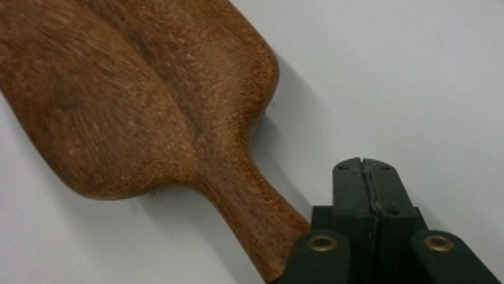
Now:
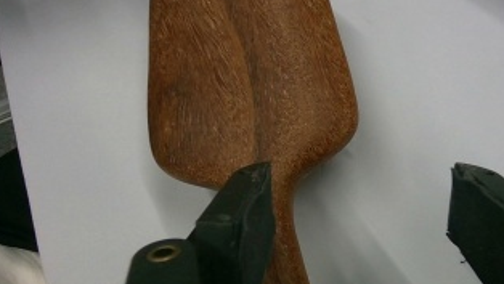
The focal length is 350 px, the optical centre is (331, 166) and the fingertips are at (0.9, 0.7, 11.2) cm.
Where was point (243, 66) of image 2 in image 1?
[127, 48]
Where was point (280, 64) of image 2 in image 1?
[169, 31]
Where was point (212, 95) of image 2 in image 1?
[108, 91]
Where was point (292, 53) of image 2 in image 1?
[176, 16]
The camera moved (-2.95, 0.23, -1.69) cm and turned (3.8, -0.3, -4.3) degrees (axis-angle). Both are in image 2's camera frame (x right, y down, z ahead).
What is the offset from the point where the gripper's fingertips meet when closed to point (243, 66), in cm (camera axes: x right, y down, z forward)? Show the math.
Match in image 1: (127, 48)
Lens distortion: small
With the camera's turn undone = (127, 48) rotated by (-3.8, 0.3, 4.3) degrees = (142, 59)
Shift in x = 142 - 243 = -101 px
Pixels from centre = 142 - 331 = -189 px
Depth = (focal length · move right - pixels from centre · move ahead) / shift = (350 · (-2.95) - (-189) · (-1.69)) / (-101) = (-1032.5 - 319.41) / (-101) = -1351.91 / (-101) = 13.4 cm
Right of the camera = (x - centre x) · depth / focal length = (243 - 331) · 13.4 / 350 = -3.4 cm
Down from the camera = (y - centre y) · depth / focal length = (66 - 166) · 13.4 / 350 = -3.8 cm
From the fingertips = (right, down, depth) - fingertips = (-3.4, -3.8, 13.4) - (0.9, 0.7, 11.2) = (-4.3, -4.5, 2.2) cm
Would the fingertips close on that exact spot? no
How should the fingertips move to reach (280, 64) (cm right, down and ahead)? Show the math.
Match in image 1: (169, 31)
Lens distortion: small
With the camera's turn undone = (169, 31) rotated by (-3.8, 0.3, 4.3) degrees = (184, 46)
Shift in x = 184 - 280 = -96 px
Pixels from centre = 184 - 331 = -147 px
Depth = (focal length · move right - pixels from centre · move ahead) / shift = (350 · (-2.95) - (-147) · (-1.69)) / (-96) = (-1032.5 - 248.43) / (-96) = -1280.93 / (-96) = 13.3 cm
Right of the camera = (x - centre x) · depth / focal length = (280 - 331) · 13.3 / 350 = -1.9 cm
Down from the camera = (y - centre y) · depth / focal length = (64 - 166) · 13.3 / 350 = -3.9 cm
From the fingertips = (right, down, depth) - fingertips = (-1.9, -3.9, 13.3) - (0.9, 0.7, 11.2) = (-2.8, -4.6, 2.1) cm
Would the fingertips close on that exact spot? no
